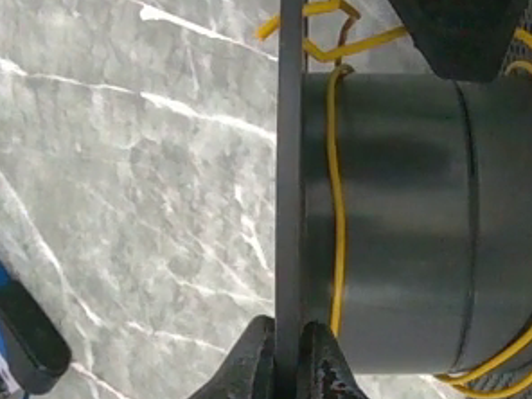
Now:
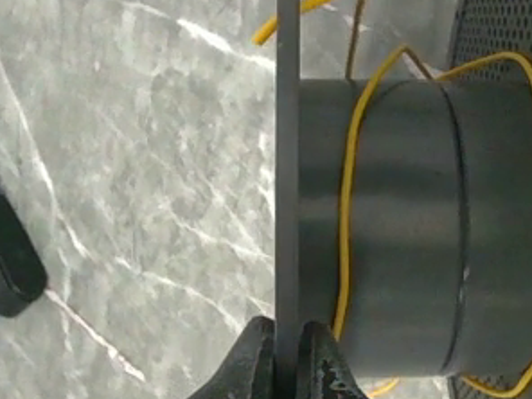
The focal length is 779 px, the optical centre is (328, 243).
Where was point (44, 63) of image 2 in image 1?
[31, 153]
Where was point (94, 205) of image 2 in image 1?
[99, 277]
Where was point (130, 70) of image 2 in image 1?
[108, 147]
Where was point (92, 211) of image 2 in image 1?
[99, 282]
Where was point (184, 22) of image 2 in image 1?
[147, 94]
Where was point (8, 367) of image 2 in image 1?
out of view
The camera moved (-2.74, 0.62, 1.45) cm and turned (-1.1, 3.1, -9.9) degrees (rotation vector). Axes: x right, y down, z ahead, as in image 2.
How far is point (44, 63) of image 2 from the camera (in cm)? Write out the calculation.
Same point in image 1: (31, 153)
Lens distortion: small
With the camera's turn undone = (31, 153) rotated by (1.1, -3.1, 9.9) degrees = (3, 81)
Disparity in x = 3 − 44 = -41 px
Pixels from centre = 3 − 328 = -325 px
Depth = (focal length × move right − pixels from centre × move ahead) / disparity = (779 × (-2.74) − (-325) × 1.45) / (-41) = (-2134.46 − (-471.25)) / (-41) = -1663.21 / (-41) = 40.6 cm
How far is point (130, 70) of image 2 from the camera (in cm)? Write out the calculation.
Same point in image 1: (108, 147)
Lens distortion: small
With the camera's turn undone = (108, 147) rotated by (1.1, -3.1, 9.9) degrees = (83, 89)
Disparity in x = 83 − 130 = -47 px
Pixels from centre = 83 − 328 = -245 px
Depth = (focal length × move right − pixels from centre × move ahead) / disparity = (779 × (-2.74) − (-245) × 1.45) / (-47) = (-2134.46 − (-355.25)) / (-47) = -1779.21 / (-47) = 37.9 cm
